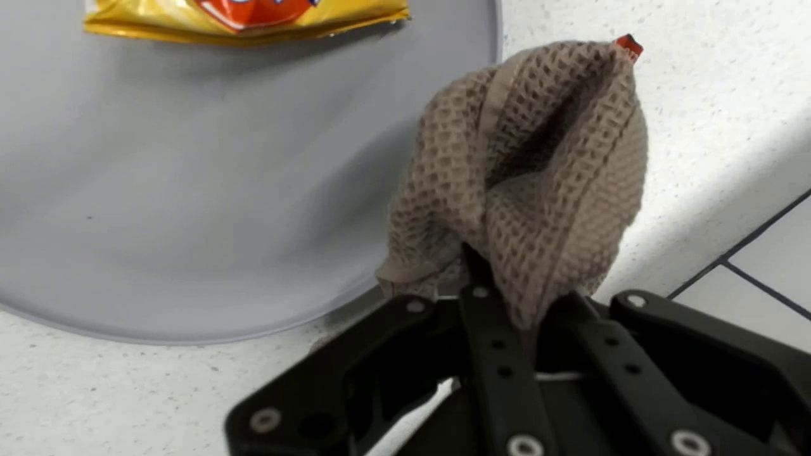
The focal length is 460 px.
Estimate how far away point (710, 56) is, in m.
0.278
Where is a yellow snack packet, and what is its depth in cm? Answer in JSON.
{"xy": [235, 23], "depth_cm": 15.1}
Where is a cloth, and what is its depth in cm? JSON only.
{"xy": [522, 185], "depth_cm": 13.7}
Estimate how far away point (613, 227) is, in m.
0.122
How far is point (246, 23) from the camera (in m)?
0.152
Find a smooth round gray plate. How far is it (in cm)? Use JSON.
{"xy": [204, 160], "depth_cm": 21.3}
